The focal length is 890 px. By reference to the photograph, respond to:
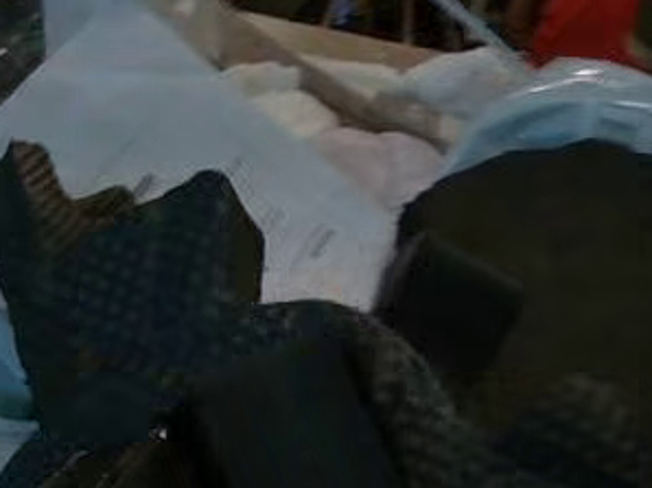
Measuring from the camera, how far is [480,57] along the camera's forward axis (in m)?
0.539

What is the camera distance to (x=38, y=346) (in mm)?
132

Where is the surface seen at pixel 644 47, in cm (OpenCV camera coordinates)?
(18.9, -11.6, 53.0)

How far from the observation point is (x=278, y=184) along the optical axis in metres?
0.281

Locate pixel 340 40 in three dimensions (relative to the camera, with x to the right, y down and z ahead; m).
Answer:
(0.010, -0.139, 0.628)

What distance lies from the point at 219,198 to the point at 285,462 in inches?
2.22

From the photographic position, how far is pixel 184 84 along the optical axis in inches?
11.12

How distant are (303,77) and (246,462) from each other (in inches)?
11.91

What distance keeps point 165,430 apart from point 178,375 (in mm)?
17

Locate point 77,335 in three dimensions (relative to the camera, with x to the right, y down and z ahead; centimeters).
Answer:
(-3.6, 1.3, 12.9)

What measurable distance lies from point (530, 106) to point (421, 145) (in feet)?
0.180

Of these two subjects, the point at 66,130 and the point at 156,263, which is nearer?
the point at 156,263

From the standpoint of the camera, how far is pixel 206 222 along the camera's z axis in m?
0.141

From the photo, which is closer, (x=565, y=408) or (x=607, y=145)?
(x=565, y=408)

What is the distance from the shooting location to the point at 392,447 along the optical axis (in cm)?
10.3

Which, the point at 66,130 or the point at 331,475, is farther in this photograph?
the point at 66,130

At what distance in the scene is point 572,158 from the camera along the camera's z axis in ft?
0.956

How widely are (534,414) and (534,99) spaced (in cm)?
20.9

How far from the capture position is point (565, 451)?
10.8 cm

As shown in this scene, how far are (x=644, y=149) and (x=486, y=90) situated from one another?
233 mm

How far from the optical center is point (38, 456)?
0.127m
